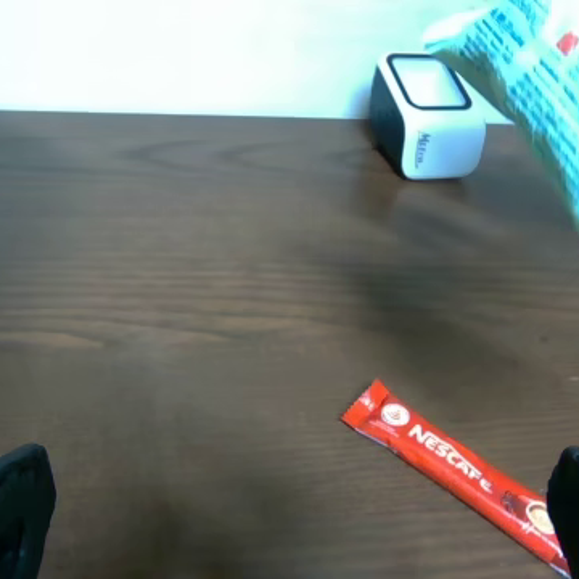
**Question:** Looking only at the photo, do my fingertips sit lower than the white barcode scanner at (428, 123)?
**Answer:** Yes

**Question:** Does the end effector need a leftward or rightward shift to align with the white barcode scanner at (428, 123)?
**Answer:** Right

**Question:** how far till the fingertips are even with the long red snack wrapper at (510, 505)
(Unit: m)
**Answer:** 0.108m

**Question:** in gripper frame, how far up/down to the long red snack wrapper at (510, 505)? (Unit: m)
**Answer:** Down by 0.130m

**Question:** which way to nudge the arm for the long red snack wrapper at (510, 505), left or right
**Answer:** Right

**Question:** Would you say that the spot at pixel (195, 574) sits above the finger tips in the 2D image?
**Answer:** No

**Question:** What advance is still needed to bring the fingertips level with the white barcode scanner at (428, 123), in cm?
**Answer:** 43.0cm

